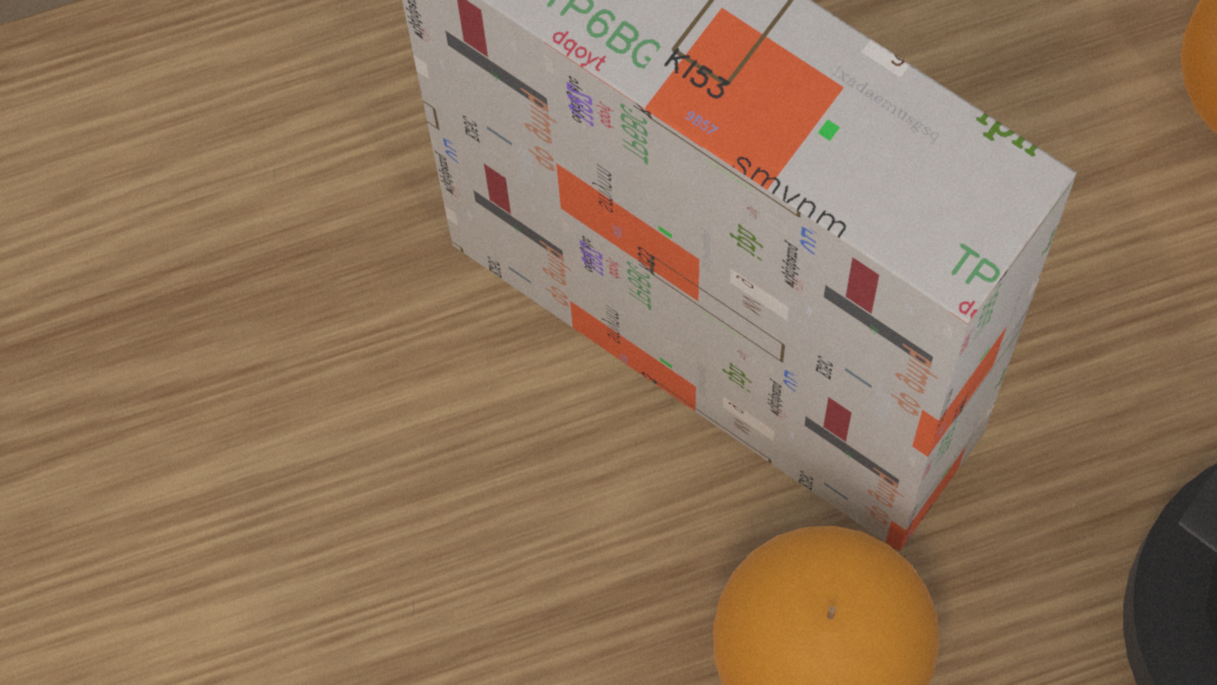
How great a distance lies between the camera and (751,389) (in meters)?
1.086

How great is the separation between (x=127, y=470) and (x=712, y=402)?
0.222 meters

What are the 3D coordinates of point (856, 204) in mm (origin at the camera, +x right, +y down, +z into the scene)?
(72, -40, 891)

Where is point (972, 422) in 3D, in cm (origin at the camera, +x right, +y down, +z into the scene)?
(12.8, 2.8, 108.6)

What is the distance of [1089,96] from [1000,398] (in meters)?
0.128

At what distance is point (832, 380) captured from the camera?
3.327ft

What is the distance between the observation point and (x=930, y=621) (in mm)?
1083

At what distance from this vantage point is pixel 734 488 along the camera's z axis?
1154 millimetres

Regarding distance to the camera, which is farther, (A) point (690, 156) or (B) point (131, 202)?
(B) point (131, 202)

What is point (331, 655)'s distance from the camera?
3.735 feet

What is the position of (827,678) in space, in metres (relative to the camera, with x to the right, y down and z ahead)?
(0.075, 0.115, 1.062)

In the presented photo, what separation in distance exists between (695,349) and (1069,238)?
0.178 m

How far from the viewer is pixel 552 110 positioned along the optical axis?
96.1 centimetres

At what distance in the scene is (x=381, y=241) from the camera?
118.6 cm

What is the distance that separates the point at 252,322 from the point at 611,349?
0.452ft

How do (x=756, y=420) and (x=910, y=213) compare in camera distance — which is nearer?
(x=910, y=213)

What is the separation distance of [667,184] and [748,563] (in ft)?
0.628

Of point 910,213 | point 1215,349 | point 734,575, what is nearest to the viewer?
point 910,213

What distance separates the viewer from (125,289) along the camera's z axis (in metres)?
1.183

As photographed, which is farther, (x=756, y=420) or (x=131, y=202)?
(x=131, y=202)

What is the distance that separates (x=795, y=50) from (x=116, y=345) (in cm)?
37.3

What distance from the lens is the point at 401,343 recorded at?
117.4cm

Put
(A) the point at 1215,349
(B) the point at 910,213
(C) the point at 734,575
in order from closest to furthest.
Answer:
(B) the point at 910,213 → (C) the point at 734,575 → (A) the point at 1215,349
